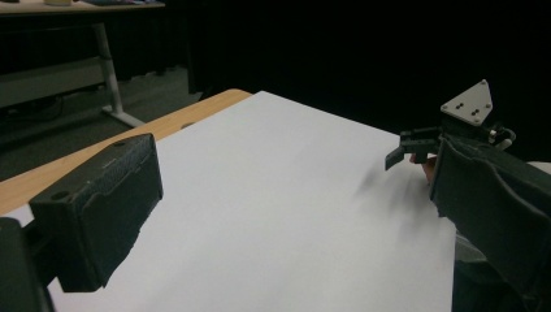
Question: How far off is point (37, 173) from whoever took this picture?
Answer: Approx. 17.3 in

Question: Give the depth of point (194, 68) relative to the camera.
Answer: Approx. 65.7 in

Question: What is the true 3D distance from point (233, 299) to point (55, 172)?
Answer: Approx. 14.3 in

